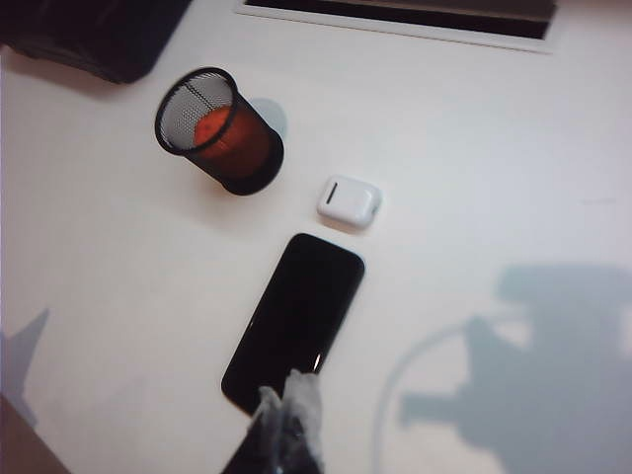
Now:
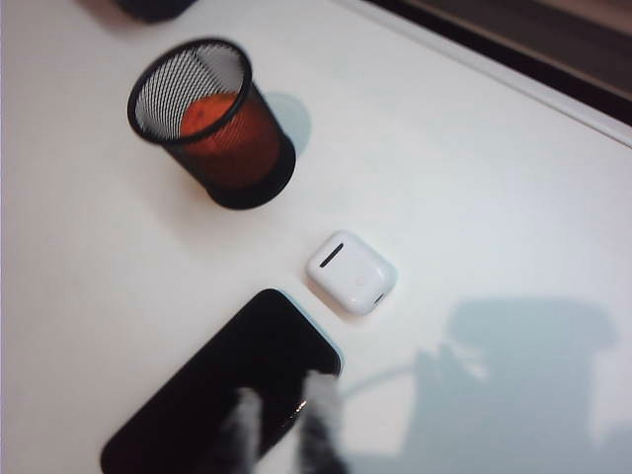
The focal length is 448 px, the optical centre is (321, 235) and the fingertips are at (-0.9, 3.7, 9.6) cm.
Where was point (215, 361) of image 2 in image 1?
[281, 294]
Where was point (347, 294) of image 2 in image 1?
[351, 214]
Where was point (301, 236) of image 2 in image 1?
[306, 192]
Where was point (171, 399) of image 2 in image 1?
[260, 329]
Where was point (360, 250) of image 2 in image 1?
[350, 183]
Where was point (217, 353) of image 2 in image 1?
[279, 288]
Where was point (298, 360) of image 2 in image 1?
[337, 273]
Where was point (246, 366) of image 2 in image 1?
[303, 289]
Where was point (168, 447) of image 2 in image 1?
[270, 359]
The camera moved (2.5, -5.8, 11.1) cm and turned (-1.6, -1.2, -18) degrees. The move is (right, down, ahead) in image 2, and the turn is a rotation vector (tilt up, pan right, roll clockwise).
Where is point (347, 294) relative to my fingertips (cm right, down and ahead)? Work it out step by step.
Match in image 1: (351, 214)
Lens distortion: small
Without the rotation = (351, 214) rotated by (1.6, 1.2, 18) degrees = (367, 213)
Parallax in y = 213 - 294 = -81 px
Pixels from centre = 213 - 235 = -22 px
Depth = (focal length * move down - pixels from centre * move ahead) / parallax = (448 * (-5.8) - (-22) * 11.1) / (-81) = (-2598.4 - (-244.2)) / (-81) = -2354.2 / (-81) = 29.1 cm
Right of the camera = (x - centre x) * depth / focal length = (347 - 321) * 29.1 / 448 = 1.7 cm
Down from the camera = (y - centre y) * depth / focal length = (294 - 235) * 29.1 / 448 = 3.8 cm
Offset = (right, down, depth) - fingertips = (1.7, 3.8, 29.1) - (-0.9, 3.7, 9.6) = (2.6, 0.1, 19.5) cm
Between the fingers? no
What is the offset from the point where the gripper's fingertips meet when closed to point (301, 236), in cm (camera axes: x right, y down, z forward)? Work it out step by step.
Match in image 1: (306, 192)
Lens distortion: small
Without the rotation = (306, 192) rotated by (1.6, 1.2, 18) degrees = (331, 178)
Parallax in y = 178 - 236 = -58 px
Pixels from centre = 178 - 235 = -57 px
Depth = (focal length * move down - pixels from centre * move ahead) / parallax = (448 * (-5.8) - (-57) * 11.1) / (-58) = (-2598.4 - (-632.7)) / (-58) = -1965.7 / (-58) = 33.9 cm
Right of the camera = (x - centre x) * depth / focal length = (301 - 321) * 33.9 / 448 = -1.5 cm
Down from the camera = (y - centre y) * depth / focal length = (236 - 235) * 33.9 / 448 = 0.1 cm
Offset = (right, down, depth) - fingertips = (-1.5, 0.1, 33.9) - (-0.9, 3.7, 9.6) = (-0.6, -3.6, 24.3) cm
Between the fingers? no
